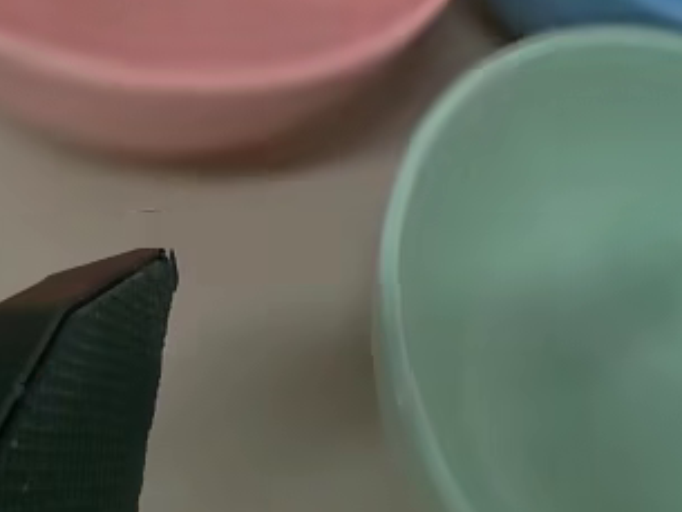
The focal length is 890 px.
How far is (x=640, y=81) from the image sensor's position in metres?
0.182

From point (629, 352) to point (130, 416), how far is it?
14.3 centimetres

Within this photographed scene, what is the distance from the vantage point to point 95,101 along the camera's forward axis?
14.6cm

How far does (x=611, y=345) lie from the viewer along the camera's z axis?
0.664 feet

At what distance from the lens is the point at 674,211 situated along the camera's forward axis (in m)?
0.206

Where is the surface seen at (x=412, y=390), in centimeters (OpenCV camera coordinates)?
(1.0, 1.8, 12.2)

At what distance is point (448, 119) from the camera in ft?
0.509

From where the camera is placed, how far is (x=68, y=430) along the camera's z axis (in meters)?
0.075

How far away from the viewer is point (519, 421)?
18.5 centimetres

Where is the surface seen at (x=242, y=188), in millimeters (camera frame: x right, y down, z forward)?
(-21, -15, 196)

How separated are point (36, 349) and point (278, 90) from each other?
8.5cm

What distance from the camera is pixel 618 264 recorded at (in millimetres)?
211

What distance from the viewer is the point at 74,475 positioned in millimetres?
76

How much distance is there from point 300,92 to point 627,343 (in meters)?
0.102

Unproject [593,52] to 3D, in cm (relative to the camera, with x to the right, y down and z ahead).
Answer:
(5.1, -4.1, 17.2)

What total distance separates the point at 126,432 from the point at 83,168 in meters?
0.112

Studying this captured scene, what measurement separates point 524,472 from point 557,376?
0.026 meters
